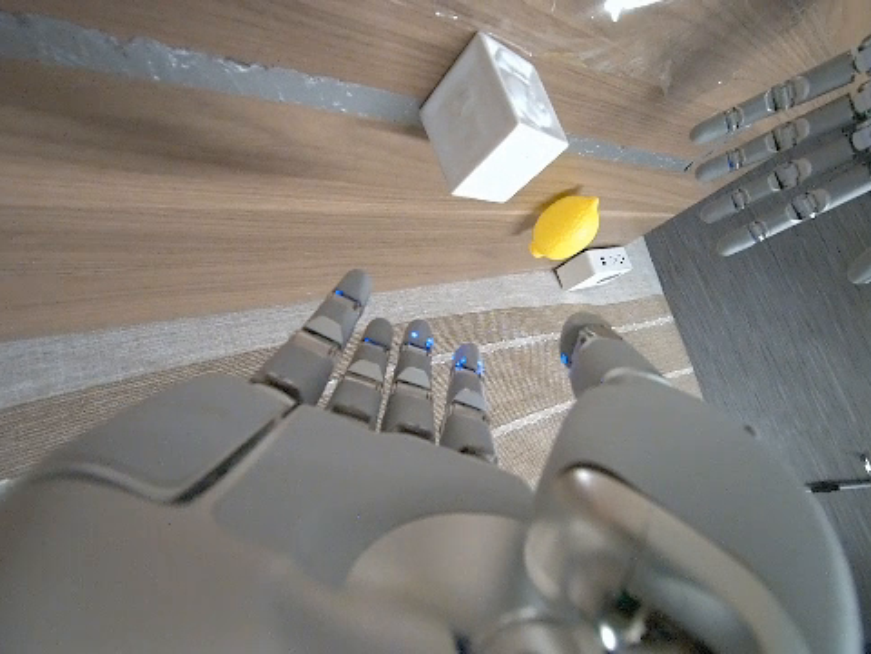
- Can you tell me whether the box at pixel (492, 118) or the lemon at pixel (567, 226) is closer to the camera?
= box
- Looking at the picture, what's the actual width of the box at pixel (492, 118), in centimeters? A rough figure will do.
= 7
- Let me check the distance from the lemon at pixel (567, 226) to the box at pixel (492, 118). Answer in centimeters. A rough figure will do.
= 25
